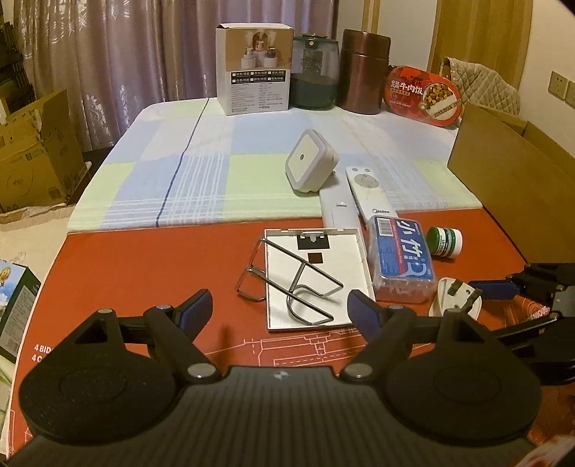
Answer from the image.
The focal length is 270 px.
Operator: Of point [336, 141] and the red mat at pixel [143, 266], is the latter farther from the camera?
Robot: no
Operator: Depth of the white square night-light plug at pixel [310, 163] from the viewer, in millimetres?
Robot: approximately 291 mm
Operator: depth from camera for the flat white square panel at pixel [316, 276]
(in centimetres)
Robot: approximately 21.9 cm
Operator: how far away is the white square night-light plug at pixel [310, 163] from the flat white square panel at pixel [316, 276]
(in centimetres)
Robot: approximately 13.3 cm
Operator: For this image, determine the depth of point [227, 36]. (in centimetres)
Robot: approximately 38.4 cm
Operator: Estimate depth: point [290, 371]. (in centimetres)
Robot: approximately 6.0 cm
